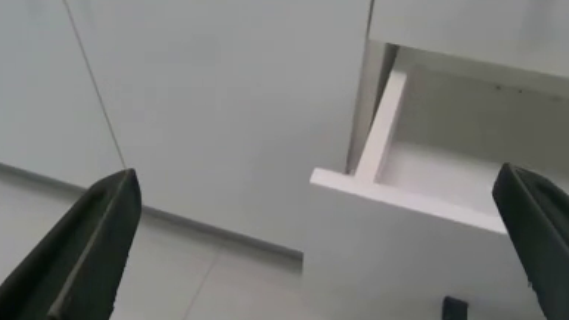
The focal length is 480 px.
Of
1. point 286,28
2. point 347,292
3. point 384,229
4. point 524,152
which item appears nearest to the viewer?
point 384,229

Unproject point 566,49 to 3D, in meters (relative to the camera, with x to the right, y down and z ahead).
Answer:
(0.262, -0.103, 0.465)

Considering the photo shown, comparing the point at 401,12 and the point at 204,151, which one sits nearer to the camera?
the point at 401,12

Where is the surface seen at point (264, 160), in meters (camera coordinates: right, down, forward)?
(-0.031, 0.000, 0.710)

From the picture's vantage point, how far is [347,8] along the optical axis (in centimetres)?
51.2

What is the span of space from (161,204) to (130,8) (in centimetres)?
38.2

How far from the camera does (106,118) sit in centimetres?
76.1

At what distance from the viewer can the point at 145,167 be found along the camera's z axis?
81.9cm

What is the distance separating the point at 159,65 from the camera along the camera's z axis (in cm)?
64.8

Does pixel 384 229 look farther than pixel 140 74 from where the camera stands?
No

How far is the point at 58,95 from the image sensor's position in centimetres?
75.7

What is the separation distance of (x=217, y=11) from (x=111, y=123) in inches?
11.82

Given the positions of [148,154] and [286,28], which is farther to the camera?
[148,154]

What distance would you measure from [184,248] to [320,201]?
63.3cm

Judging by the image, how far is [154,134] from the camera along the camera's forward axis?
2.460 ft

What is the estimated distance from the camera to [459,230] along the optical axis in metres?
0.366

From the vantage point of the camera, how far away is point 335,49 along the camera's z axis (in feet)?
1.806

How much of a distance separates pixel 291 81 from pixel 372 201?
0.866 ft

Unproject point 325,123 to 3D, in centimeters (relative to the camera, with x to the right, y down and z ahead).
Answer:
(4.9, -4.6, 62.5)

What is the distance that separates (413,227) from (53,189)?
912mm

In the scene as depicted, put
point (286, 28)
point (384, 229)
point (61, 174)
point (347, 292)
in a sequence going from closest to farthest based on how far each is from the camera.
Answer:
point (384, 229), point (347, 292), point (286, 28), point (61, 174)

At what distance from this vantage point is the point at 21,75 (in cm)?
75.6

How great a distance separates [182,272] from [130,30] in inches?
19.21
